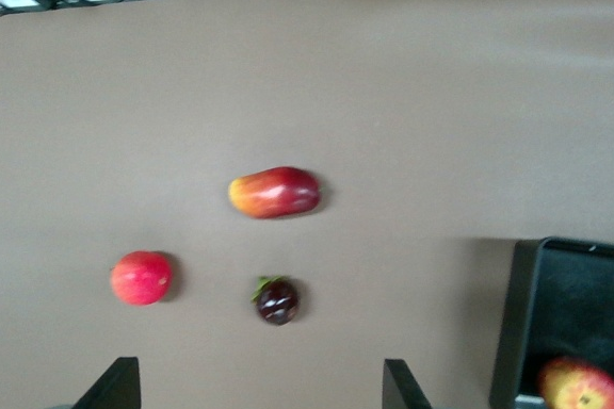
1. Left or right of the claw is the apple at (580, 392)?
That's right.
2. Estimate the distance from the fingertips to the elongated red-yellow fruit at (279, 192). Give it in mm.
My estimate: 364 mm.
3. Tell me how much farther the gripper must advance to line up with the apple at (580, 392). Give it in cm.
I'd say 26.6 cm.
